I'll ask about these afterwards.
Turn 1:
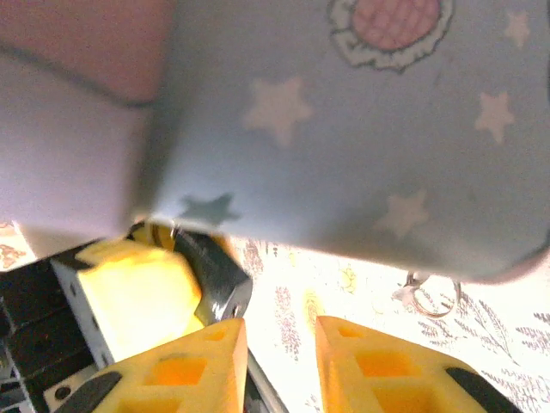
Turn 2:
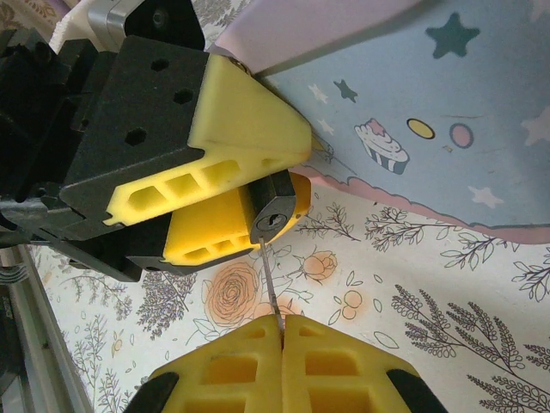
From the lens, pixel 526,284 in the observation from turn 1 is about 9.1 cm away.
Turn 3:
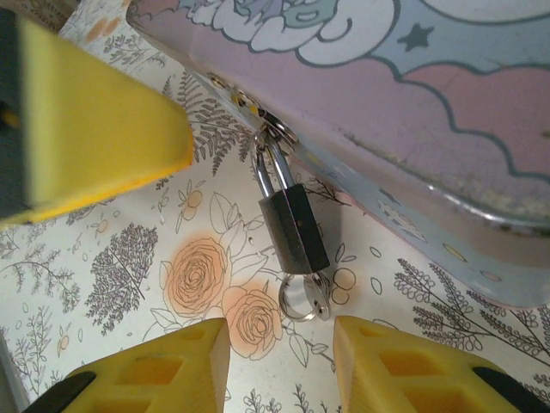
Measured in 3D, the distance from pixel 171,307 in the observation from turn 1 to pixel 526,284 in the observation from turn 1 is 10.3 cm.
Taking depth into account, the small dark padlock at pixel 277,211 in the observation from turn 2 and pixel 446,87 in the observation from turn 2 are 6.7 cm apart.
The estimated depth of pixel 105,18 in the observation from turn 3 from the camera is 40.4 cm.
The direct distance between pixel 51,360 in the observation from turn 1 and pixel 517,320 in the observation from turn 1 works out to 16.8 cm.
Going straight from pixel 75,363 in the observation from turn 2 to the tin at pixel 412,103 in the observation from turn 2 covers 28.9 cm.
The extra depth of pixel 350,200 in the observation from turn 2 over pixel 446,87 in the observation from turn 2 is 12.4 cm.
